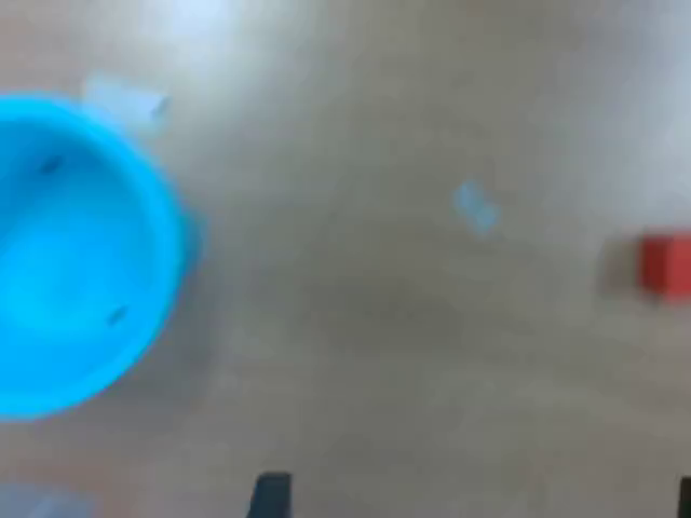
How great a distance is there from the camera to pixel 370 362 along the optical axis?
0.988 feet

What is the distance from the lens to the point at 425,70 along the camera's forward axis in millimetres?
289

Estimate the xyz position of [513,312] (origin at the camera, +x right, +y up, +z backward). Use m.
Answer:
(0.078, -0.024, -0.304)

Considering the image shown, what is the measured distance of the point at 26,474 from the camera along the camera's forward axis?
0.295m

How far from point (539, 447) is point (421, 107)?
0.166 m

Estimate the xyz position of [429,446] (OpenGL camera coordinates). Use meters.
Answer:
(0.039, -0.086, -0.307)

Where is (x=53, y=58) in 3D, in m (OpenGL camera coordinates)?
(-0.121, 0.085, -0.279)

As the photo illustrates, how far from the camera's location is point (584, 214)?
0.301 m

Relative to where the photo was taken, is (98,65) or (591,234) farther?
(591,234)

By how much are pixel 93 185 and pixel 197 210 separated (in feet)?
0.141

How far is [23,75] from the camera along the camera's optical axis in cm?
27.9

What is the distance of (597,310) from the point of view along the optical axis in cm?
30.6

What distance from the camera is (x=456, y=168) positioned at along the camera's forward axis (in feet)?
0.967

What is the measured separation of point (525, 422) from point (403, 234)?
0.105 meters

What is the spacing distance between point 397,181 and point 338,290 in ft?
0.183

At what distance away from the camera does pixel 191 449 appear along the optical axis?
0.982 ft

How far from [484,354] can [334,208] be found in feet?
0.316

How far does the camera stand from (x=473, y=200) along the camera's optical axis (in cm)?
29.7

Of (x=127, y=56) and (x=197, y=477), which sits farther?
(x=197, y=477)

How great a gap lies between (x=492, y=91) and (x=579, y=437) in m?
0.165
